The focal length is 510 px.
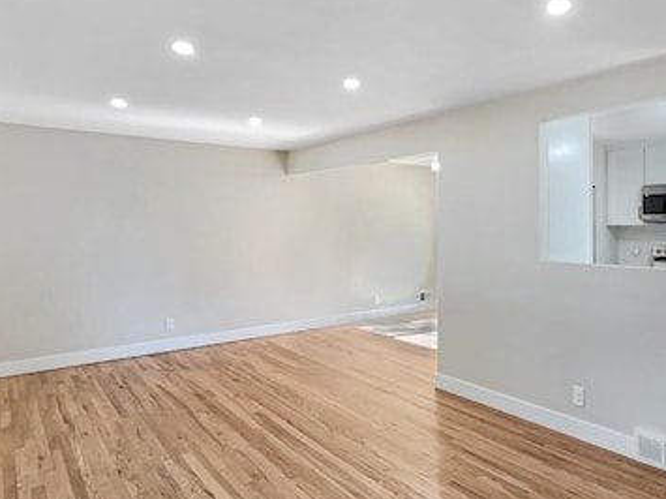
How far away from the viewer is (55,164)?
564cm

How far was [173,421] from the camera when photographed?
4.02 meters

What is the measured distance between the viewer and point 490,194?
3.89 metres

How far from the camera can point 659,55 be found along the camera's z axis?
2681mm

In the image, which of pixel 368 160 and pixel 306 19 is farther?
pixel 368 160

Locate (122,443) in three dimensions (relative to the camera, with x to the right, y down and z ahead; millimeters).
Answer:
(-1359, 1301, 3645)

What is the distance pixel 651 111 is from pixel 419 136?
6.48ft

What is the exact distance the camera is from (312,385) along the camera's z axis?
4.73 meters

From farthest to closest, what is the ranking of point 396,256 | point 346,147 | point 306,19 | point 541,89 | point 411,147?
point 396,256
point 346,147
point 411,147
point 541,89
point 306,19

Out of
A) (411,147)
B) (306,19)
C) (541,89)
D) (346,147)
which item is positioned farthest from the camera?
(346,147)

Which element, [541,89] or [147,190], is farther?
[147,190]

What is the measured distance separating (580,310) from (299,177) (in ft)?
15.0

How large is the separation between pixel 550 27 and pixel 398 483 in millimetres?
2566

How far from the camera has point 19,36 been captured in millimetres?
3010

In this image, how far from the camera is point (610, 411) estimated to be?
3.01m

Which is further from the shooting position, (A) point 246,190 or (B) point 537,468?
(A) point 246,190

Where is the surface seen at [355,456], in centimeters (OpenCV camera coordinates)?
(16, 131, 320)

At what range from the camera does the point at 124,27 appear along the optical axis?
2.78 metres

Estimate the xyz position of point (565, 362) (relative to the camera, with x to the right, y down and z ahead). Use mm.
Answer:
(1629, 793, 3302)

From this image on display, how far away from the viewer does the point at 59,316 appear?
5691 mm

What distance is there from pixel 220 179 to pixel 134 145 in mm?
989

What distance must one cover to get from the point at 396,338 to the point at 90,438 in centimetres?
364

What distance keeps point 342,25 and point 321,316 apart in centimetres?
524
